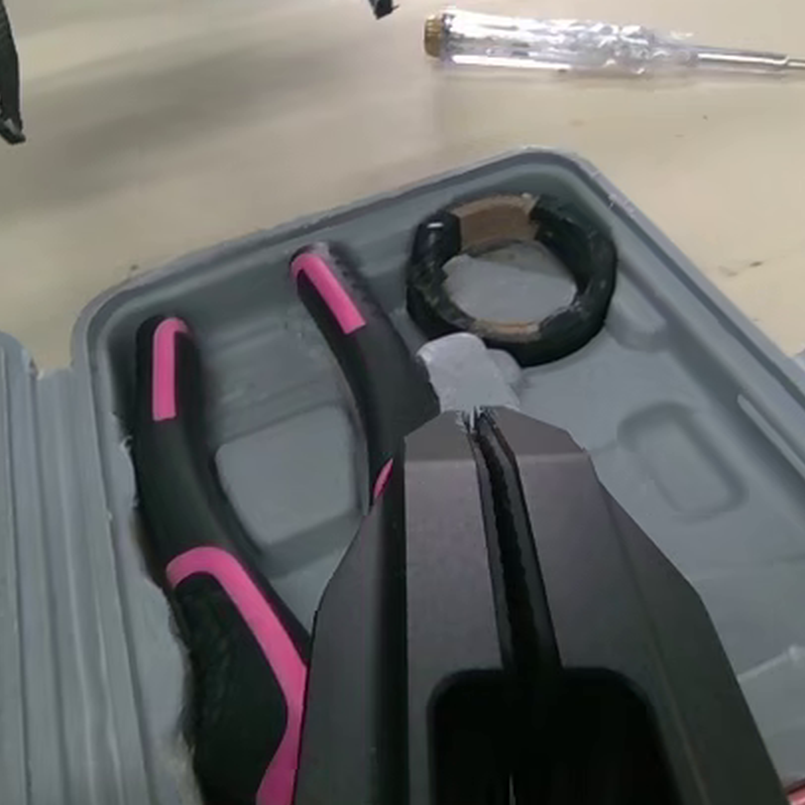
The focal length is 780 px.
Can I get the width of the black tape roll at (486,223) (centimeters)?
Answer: 4.3
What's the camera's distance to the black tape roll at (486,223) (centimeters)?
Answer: 17.0
